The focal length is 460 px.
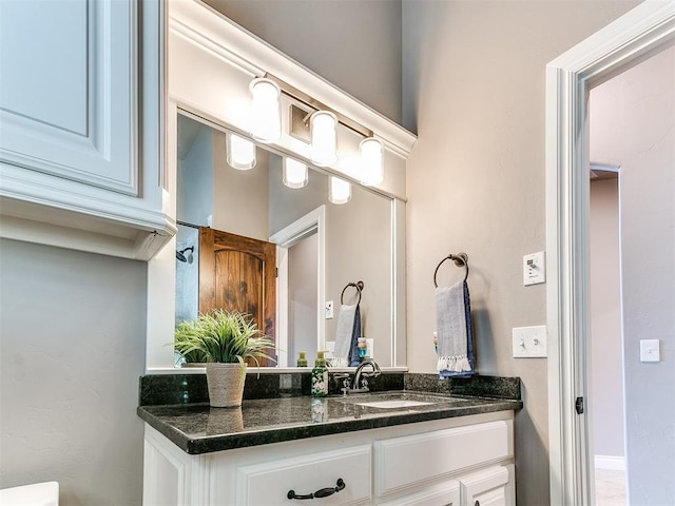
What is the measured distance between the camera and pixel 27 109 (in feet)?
2.81

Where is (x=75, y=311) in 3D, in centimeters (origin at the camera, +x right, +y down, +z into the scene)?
(-71, 16, 124)

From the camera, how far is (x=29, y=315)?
1162 millimetres

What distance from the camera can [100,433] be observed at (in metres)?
1.25

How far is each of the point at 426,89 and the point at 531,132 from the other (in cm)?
69

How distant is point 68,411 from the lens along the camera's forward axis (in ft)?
3.93

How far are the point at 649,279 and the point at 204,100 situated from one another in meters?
2.46

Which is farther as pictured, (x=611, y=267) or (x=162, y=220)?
(x=611, y=267)

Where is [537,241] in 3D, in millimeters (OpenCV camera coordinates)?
(746, -41, 1722)

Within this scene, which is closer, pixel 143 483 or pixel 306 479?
pixel 306 479

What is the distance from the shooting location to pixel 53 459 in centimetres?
116

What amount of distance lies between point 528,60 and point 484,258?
0.81 metres

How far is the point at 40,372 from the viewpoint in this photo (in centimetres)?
117

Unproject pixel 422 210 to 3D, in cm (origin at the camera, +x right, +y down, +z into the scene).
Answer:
(41, -21, 222)

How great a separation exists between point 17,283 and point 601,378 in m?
4.36

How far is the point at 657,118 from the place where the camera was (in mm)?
2586

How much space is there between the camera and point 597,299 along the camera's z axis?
411 cm

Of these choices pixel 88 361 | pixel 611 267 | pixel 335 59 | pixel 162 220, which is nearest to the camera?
pixel 162 220

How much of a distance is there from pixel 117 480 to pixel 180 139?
1041 mm

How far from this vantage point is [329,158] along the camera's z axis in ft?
6.38

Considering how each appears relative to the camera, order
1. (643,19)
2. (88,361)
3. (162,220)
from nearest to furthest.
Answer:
1. (162,220)
2. (88,361)
3. (643,19)

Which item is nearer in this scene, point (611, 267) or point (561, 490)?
point (561, 490)

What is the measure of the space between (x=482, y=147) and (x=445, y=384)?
1.03m
